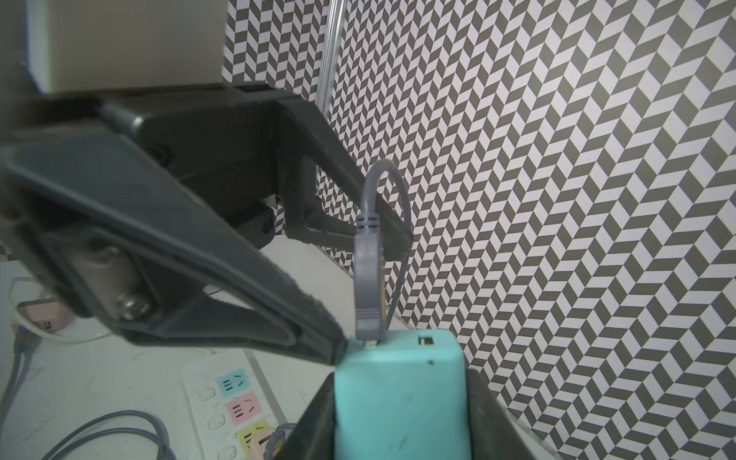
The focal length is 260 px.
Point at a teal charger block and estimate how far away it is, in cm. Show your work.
Location: (400, 382)
Opposite edges: (335, 394), (466, 394)
Apparent size = 466 - 335 = 131 px
True size ≈ 4.0 cm
Distance from the camera = focal length * true size / apparent size = 260 * 4.0 / 131 = 7.9 cm
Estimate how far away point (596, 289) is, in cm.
39.5
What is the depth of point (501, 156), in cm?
46.8
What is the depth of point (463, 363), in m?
0.080
